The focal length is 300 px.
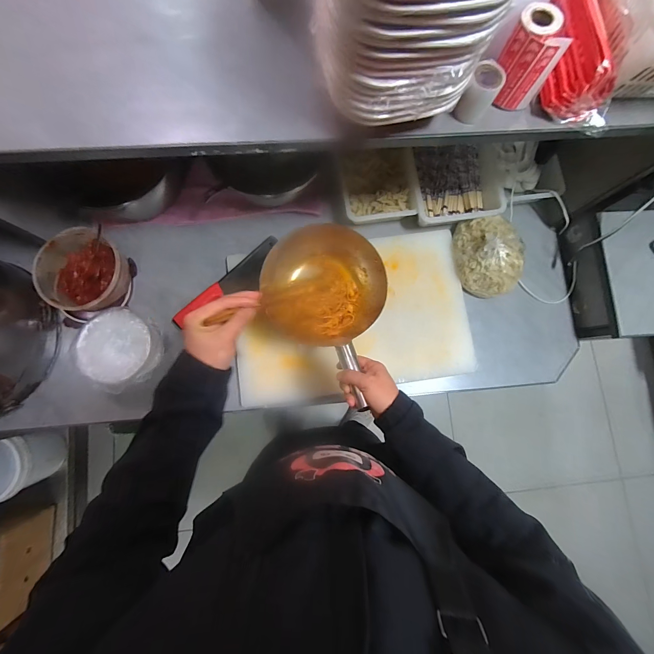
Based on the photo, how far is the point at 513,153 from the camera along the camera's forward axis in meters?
0.72

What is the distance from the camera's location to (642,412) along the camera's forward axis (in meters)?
1.43

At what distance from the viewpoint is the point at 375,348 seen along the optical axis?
717 mm

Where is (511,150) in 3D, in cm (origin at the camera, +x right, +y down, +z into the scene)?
(44.2, -42.1, 72.0)

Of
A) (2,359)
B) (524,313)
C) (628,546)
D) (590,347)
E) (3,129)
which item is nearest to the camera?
(3,129)

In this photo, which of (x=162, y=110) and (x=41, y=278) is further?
(x=41, y=278)

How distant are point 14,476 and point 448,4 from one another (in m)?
1.45

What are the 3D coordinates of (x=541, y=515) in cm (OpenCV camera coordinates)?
(97.6, 85.8, 136.8)

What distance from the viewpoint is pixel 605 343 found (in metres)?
1.46

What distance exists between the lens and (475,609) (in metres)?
0.22

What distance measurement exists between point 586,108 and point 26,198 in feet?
3.17

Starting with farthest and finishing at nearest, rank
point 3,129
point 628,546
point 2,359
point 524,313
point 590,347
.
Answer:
point 590,347, point 628,546, point 524,313, point 2,359, point 3,129

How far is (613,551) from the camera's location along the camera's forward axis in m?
1.21

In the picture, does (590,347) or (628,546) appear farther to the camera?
(590,347)

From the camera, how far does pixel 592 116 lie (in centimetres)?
41.4

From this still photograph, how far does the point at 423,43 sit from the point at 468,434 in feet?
5.00

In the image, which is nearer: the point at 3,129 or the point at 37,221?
the point at 3,129

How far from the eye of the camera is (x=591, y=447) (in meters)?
1.47

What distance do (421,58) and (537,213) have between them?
644 millimetres

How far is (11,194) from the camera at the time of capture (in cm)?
56.7

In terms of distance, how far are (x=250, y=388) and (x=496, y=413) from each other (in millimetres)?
1257

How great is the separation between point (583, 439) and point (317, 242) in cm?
175.8

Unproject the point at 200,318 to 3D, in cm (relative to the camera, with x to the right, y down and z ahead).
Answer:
(-16.4, -1.1, 39.1)
